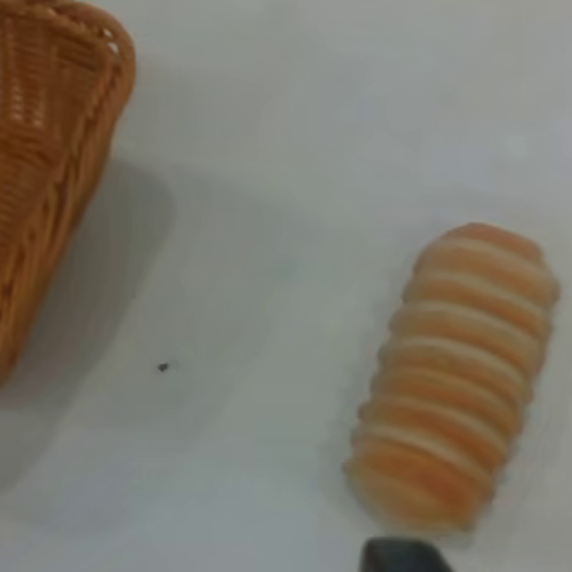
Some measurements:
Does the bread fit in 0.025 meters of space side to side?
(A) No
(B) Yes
(A)
